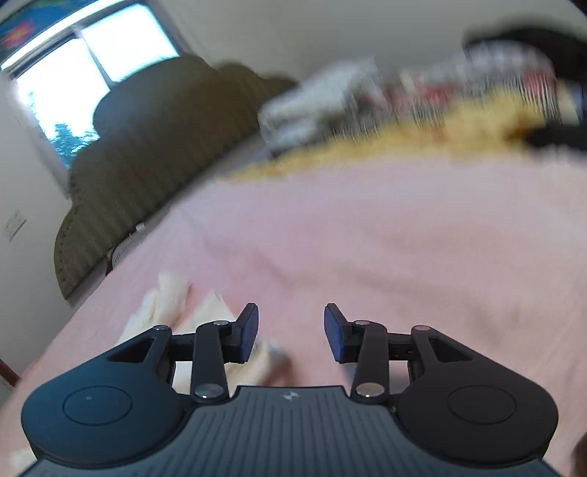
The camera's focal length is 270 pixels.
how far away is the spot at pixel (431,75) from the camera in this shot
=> 658mm.
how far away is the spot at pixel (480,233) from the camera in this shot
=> 178mm.
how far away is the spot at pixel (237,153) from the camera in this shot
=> 1598mm.
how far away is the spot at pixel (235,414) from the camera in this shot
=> 50mm.
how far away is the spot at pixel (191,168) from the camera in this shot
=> 1474mm.
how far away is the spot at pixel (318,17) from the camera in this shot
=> 1360mm.
